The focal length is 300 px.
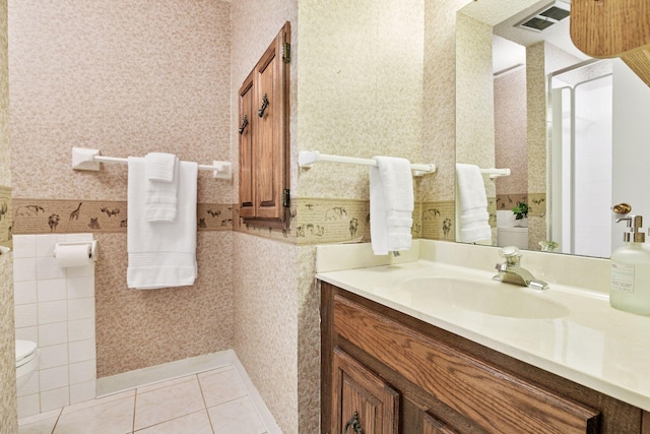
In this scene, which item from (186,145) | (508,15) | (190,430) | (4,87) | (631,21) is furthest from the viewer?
(186,145)

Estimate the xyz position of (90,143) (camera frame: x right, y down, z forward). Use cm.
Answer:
(-132, -41, 169)

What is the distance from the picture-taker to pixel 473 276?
1.08 meters

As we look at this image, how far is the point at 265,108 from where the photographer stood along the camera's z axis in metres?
1.37

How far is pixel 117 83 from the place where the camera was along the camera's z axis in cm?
175

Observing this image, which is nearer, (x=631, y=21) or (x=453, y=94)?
(x=631, y=21)

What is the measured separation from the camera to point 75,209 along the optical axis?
1.66m

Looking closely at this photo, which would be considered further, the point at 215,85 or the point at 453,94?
the point at 215,85

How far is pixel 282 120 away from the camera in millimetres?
1181

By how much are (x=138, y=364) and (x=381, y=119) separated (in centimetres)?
197

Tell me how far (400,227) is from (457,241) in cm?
29

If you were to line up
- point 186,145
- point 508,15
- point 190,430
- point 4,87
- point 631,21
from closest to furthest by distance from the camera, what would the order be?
1. point 631,21
2. point 4,87
3. point 508,15
4. point 190,430
5. point 186,145

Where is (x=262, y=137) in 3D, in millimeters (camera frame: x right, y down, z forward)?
(-299, -380, 1442)

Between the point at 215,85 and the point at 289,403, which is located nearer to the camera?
the point at 289,403

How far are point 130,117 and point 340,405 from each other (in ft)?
6.17

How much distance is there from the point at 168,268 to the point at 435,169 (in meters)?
1.55

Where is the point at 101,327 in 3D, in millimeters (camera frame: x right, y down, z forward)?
(-1287, 636, 1730)

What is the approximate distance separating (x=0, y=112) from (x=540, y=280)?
164 cm

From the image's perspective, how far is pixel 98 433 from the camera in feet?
4.72

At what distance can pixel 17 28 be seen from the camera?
1542mm

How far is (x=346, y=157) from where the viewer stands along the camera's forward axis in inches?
45.1

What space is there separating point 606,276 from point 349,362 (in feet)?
2.49

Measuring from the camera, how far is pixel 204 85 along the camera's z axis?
6.54 feet
